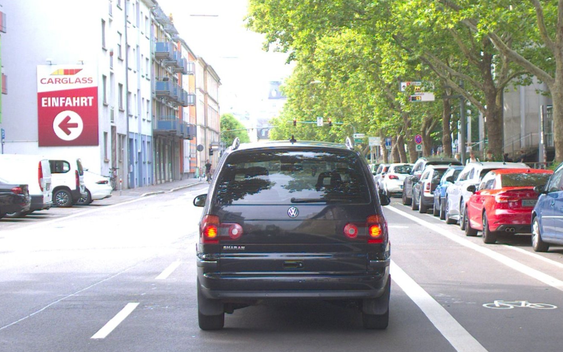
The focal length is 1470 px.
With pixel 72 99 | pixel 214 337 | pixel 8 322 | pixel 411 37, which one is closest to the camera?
pixel 214 337

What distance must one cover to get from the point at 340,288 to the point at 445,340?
124 cm

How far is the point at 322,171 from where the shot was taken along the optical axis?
1239 cm

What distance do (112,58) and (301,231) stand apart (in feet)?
204

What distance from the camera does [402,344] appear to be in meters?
12.6

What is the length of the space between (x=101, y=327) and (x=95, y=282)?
4.86 metres

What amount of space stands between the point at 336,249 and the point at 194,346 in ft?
4.85

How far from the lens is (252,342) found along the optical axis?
12807 mm

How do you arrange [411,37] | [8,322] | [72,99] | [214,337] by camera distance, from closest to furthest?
[214,337], [8,322], [411,37], [72,99]

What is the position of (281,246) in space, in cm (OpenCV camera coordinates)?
(0, 59, 1233)

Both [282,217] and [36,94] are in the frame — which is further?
[36,94]

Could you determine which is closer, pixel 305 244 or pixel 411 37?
pixel 305 244

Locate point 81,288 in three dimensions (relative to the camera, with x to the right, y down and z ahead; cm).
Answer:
(-243, 135, 1786)

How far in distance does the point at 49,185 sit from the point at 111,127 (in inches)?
1186

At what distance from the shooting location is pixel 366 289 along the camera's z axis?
12211 millimetres

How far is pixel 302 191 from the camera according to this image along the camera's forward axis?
483 inches

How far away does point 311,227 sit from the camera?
40.2 feet

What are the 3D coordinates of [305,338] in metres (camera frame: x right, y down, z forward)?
(0.21, 1.44, 13.09)

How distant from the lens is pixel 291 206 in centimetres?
1235

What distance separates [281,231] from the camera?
40.1ft

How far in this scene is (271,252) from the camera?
12325 millimetres

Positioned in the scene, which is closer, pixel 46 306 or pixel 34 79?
pixel 46 306

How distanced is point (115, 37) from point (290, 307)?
2471 inches
